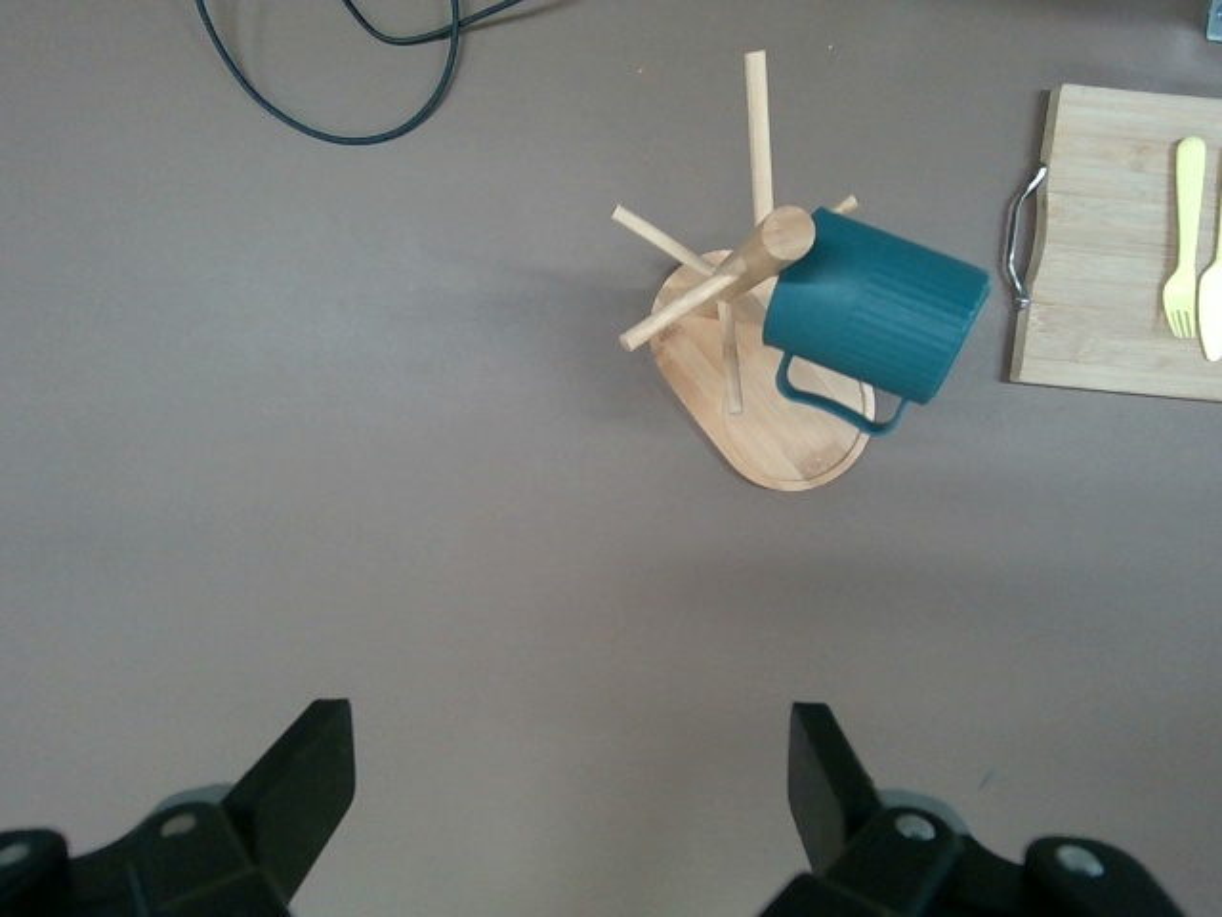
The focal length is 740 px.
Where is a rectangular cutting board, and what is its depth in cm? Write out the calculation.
Location: (1093, 325)
Opposite edges: (1115, 390), (1146, 94)
Size in the image = √((1146 − 1115)² + (390 − 94)²) = 298 px
Real size ≈ 23.8 cm
Distance = focal length × real size / size in the image = 740 × 23.8 / 298 = 59.1 cm
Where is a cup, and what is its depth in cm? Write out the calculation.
Location: (875, 306)
Opposite edges: (777, 286), (951, 364)
Size in the image = √((951 − 777)² + (364 − 286)²) = 191 px
Real size ≈ 9.4 cm
Distance = focal length × real size / size in the image = 740 × 9.4 / 191 = 36.4 cm
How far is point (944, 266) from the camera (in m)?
0.36
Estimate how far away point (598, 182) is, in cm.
60.6
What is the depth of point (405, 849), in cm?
66.3
